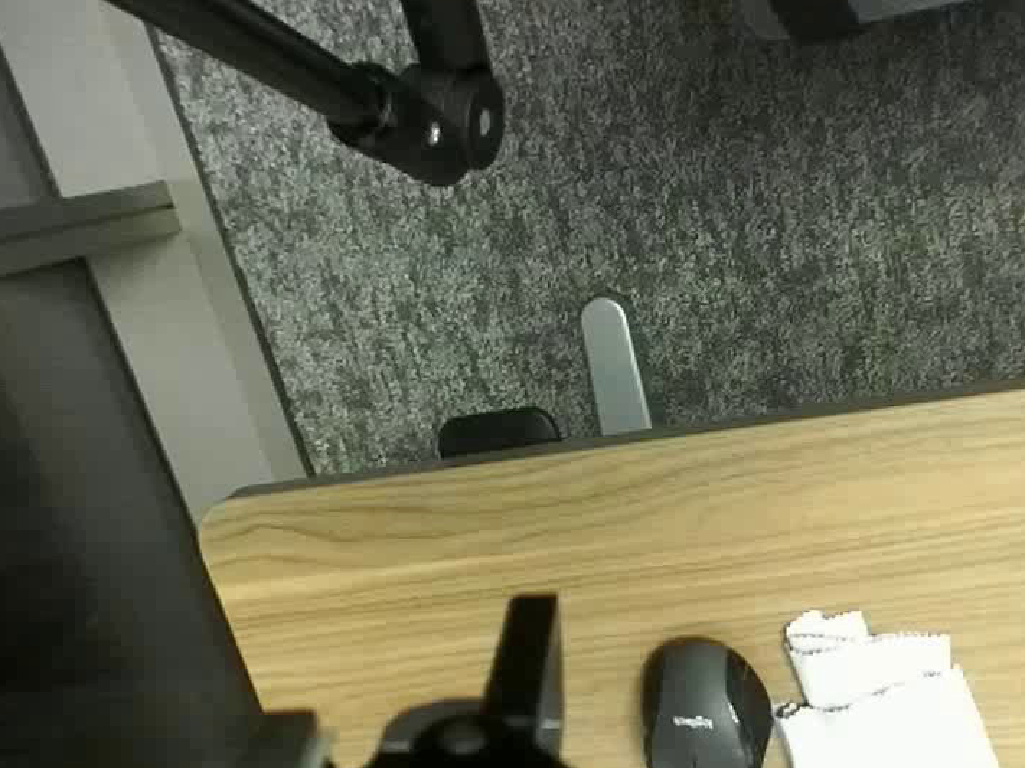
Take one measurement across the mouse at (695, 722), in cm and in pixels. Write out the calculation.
Actual size ≈ 7.0 cm
Opposite edges: (641, 719), (772, 727)
Size in pixels = sqrt((772 - 641)^2 + (727 - 719)^2) = 131 px
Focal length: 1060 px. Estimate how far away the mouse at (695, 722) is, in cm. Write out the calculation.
Distance from the camera = focal length * actual size / size in pixels = 1060 * 7.0 / 131 = 56.6 cm
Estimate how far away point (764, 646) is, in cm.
56.9
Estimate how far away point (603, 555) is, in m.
0.57
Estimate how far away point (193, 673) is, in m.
1.55
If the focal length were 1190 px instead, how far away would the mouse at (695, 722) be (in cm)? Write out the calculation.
Distance from the camera = focal length * actual size / size in pixels = 1190 * 7.0 / 131 = 63.6 cm
